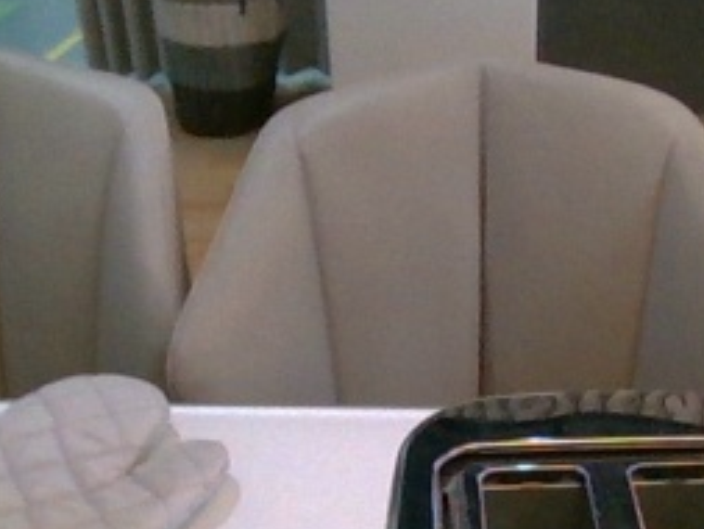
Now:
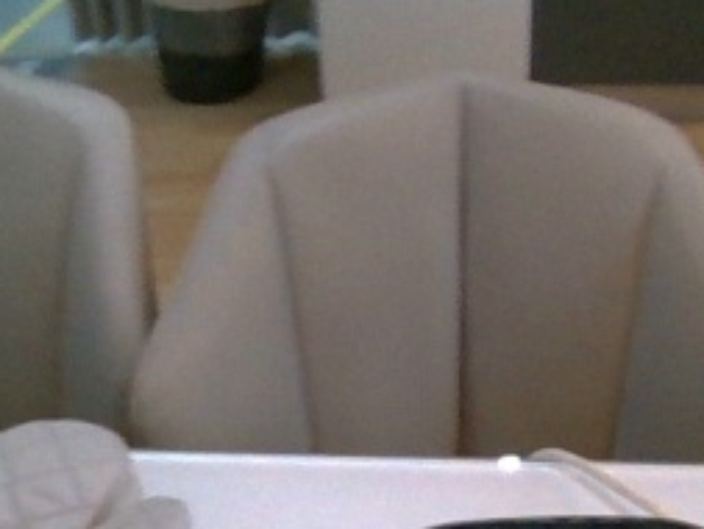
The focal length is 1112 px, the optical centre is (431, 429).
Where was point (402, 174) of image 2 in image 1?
[424, 150]
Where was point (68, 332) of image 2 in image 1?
[104, 306]
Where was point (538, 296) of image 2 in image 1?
[555, 267]
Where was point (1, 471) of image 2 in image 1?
[47, 417]
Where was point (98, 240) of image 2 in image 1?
[135, 215]
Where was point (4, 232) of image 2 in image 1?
[43, 213]
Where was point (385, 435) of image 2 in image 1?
[409, 403]
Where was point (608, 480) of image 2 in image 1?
hidden
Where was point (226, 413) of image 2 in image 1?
[258, 375]
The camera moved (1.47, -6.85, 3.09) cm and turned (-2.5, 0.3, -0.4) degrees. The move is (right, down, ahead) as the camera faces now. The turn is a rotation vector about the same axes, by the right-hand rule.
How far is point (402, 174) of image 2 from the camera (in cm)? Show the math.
Same point in image 1: (424, 150)
Lens distortion: small
With the camera's turn undone = (424, 150) rotated by (2.5, -0.3, 0.4) degrees = (420, 98)
Shift in y = 98 - 174 = -76 px
Pixels from centre = 98 - 429 = -331 px
Depth = (focal length · move down - pixels from centre · move ahead) / shift = (1112 · (-6.85) - (-331) · 3.09) / (-76) = (-7617.2 - (-1022.79)) / (-76) = -6594.41 / (-76) = 86.8 cm
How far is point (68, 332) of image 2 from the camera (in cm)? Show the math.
Same point in image 1: (104, 306)
Lens distortion: small
With the camera's turn undone = (104, 306) rotated by (2.5, -0.3, 0.4) degrees = (97, 254)
Shift in y = 254 - 332 = -78 px
Pixels from centre = 254 - 429 = -175 px
Depth = (focal length · move down - pixels from centre · move ahead) / shift = (1112 · (-6.85) - (-175) · 3.09) / (-78) = (-7617.2 - (-540.75)) / (-78) = -7076.45 / (-78) = 90.7 cm
